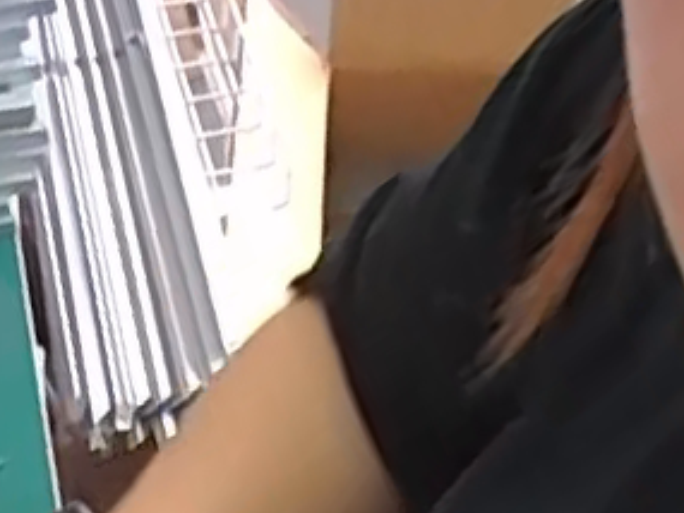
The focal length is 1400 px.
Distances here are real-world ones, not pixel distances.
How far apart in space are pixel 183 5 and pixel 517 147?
882 millimetres

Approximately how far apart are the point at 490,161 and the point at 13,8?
13.06 inches

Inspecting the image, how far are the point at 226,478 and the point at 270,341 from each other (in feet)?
0.219

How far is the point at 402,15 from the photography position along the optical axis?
1397 mm

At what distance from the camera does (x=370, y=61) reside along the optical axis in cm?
139.2

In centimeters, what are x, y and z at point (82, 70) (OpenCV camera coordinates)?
(-19.6, -14.1, 104.9)

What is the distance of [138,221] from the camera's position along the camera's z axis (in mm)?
921

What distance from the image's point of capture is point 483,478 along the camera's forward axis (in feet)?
1.157

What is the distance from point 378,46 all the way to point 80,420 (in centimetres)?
68.2

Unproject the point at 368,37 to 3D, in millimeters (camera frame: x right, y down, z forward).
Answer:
(25, -215, 1380)

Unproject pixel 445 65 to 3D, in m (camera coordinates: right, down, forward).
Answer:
(0.106, -0.197, 1.463)

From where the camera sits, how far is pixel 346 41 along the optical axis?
53.29 inches

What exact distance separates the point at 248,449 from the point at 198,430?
0.080ft

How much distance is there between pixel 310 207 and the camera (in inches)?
52.31

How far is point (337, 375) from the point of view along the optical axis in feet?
1.595

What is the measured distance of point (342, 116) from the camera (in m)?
1.372

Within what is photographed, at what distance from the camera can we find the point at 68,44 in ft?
3.318
